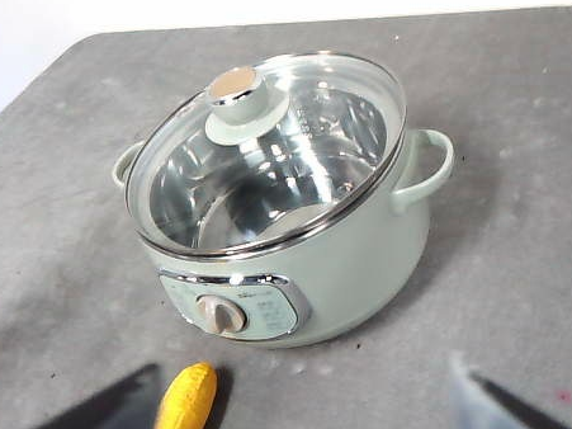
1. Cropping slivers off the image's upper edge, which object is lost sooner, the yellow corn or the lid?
The lid.
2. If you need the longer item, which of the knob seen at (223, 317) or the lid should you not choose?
The knob.
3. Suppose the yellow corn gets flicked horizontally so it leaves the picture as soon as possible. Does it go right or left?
Left.
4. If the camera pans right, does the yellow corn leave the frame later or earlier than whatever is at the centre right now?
Earlier.
